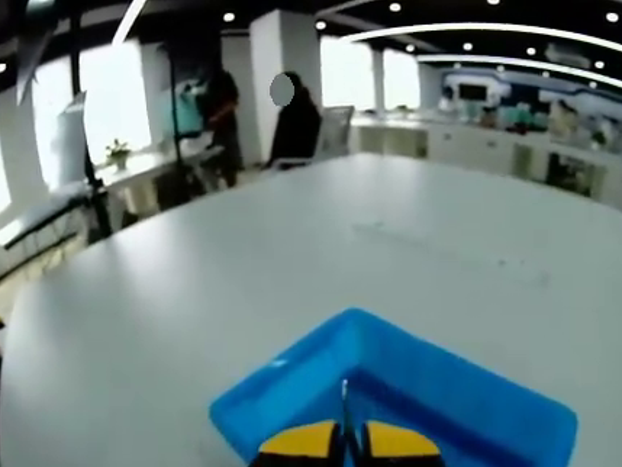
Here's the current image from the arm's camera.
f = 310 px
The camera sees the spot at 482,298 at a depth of 11.2 in.
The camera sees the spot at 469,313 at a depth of 10.5 in.
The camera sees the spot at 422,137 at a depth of 122.6 in.
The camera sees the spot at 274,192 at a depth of 28.9 in.
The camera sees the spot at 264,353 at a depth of 10.0 in.
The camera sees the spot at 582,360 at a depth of 7.0 in.
